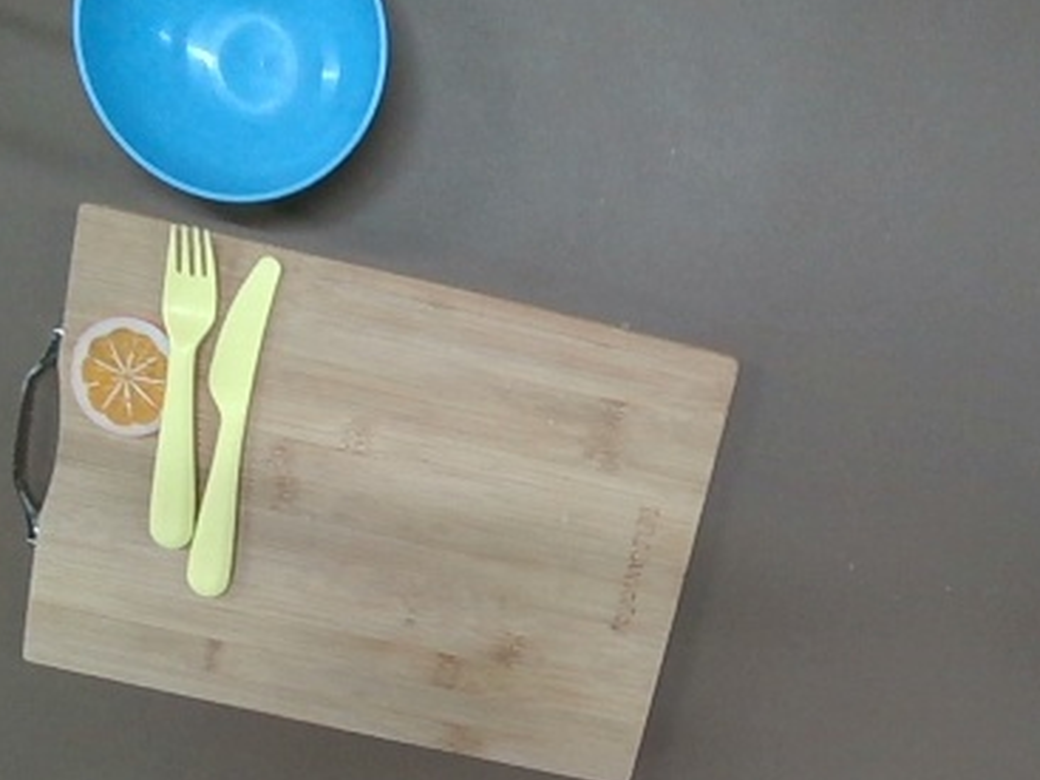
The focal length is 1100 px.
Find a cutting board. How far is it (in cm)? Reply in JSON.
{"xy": [480, 469], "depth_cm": 56.0}
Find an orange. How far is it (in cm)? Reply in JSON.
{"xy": [120, 353], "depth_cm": 54.0}
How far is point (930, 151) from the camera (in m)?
0.545
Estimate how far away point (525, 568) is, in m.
0.572
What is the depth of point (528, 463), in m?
0.560
